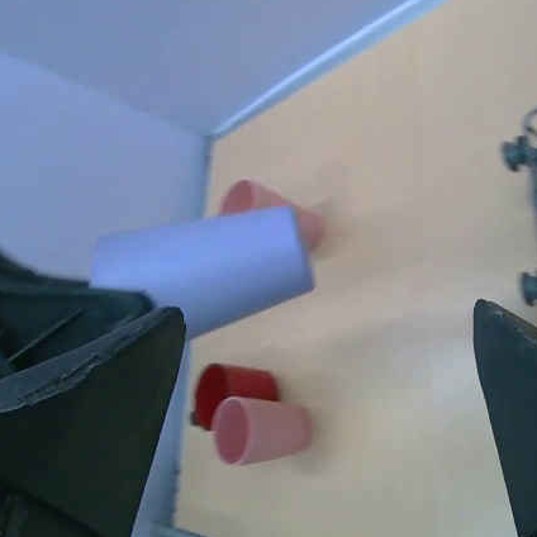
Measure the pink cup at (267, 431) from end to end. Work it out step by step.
True span ≈ 11.8 cm
Edges: (214, 431), (310, 431)
Apparent span = 310 − 214 = 96 px
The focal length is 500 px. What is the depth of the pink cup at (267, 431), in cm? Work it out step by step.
Depth = focal length × true span ÷ apparent span = 500 × 11.8 ÷ 96 = 61.5 cm
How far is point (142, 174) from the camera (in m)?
0.933
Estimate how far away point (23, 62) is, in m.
0.805
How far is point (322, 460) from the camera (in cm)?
61.6
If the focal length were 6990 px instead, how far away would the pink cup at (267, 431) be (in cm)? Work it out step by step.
Depth = focal length × true span ÷ apparent span = 6990 × 11.8 ÷ 96 = 859.2 cm
